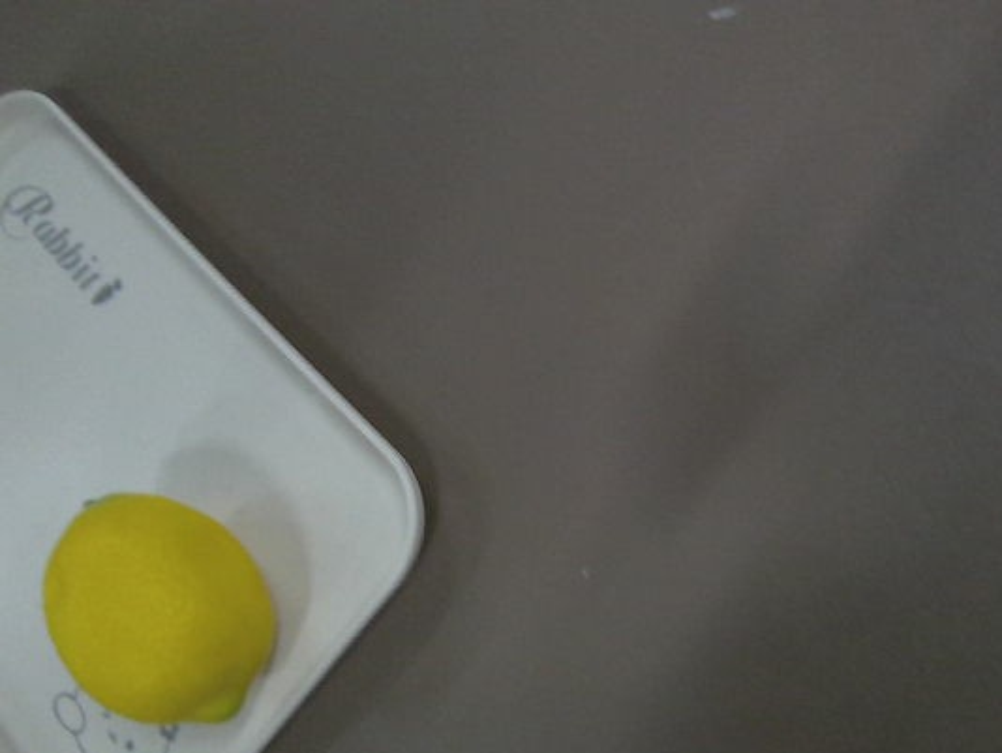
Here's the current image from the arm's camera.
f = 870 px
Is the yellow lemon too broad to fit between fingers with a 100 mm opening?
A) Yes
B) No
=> B)
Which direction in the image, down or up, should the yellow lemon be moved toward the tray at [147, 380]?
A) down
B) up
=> B)
